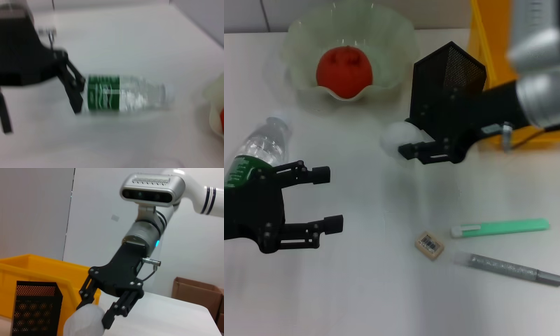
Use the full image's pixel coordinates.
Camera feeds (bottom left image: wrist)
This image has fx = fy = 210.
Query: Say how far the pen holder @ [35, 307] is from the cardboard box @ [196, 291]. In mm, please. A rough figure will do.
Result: 2394
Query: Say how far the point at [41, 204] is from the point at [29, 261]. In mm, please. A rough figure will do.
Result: 227
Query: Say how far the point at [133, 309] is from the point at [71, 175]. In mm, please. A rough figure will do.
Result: 575
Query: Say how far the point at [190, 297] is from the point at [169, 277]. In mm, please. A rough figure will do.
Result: 392
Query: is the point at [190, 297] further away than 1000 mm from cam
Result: yes
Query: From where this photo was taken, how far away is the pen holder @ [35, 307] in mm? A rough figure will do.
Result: 343
